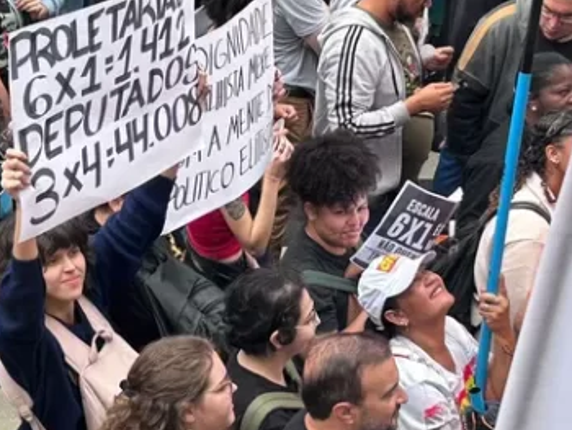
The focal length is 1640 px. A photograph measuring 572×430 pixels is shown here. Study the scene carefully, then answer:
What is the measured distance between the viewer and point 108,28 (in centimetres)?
470

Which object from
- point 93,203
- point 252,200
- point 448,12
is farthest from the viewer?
point 448,12

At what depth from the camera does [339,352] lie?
4.12 m

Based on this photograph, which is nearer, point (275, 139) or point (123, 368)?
point (123, 368)

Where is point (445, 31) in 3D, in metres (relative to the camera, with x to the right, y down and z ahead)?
(0.87, -1.00, 9.09)

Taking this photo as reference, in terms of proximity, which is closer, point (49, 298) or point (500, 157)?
point (49, 298)

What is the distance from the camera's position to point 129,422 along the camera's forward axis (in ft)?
13.4

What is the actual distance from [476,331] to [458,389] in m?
1.08

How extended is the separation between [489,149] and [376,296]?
6.25 ft

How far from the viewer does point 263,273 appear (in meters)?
4.67

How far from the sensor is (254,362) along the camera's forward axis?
470 cm

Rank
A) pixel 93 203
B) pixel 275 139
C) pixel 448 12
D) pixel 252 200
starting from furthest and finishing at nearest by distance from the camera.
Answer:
pixel 448 12 > pixel 252 200 > pixel 275 139 > pixel 93 203

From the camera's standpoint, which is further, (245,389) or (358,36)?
(358,36)

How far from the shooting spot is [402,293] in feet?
16.2

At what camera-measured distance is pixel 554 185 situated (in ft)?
18.4

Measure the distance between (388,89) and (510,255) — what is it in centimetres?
162

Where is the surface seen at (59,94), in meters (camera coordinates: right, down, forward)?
(-0.63, -0.34, 4.52)

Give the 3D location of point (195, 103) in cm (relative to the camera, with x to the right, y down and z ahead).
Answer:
(-29, -35, 518)

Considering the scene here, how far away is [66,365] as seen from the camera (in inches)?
184

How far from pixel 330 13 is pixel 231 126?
2.19m

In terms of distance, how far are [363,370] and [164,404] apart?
501 millimetres

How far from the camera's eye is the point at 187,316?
532 cm

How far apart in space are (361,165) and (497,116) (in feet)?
4.58
